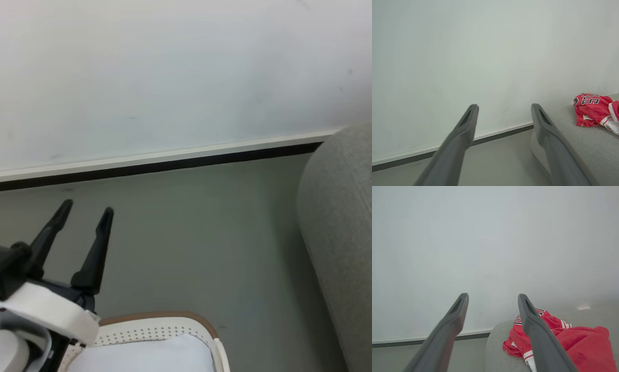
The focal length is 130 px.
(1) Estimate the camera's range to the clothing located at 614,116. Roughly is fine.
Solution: 428 mm
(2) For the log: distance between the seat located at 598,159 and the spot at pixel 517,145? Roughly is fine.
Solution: 478 mm
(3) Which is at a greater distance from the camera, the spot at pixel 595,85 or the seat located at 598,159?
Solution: the spot at pixel 595,85
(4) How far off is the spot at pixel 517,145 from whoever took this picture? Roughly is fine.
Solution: 804 mm
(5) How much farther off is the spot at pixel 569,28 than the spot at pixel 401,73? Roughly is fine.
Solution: 215 mm
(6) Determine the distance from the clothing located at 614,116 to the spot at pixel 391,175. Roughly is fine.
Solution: 956 mm
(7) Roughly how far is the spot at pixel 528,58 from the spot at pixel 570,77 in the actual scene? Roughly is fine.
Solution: 405 mm
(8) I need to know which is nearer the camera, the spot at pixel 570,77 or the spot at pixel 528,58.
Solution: the spot at pixel 528,58
